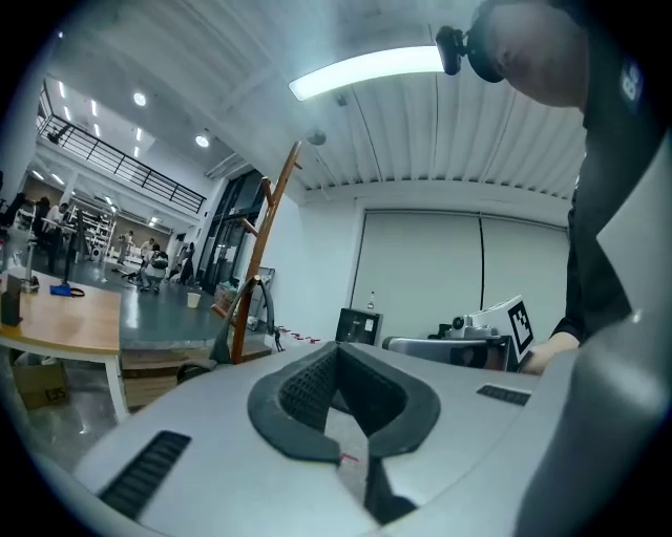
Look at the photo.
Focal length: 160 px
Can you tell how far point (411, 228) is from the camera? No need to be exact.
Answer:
roughly 7 feet
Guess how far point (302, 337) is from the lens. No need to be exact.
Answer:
roughly 7 feet
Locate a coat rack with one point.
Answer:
(263, 242)
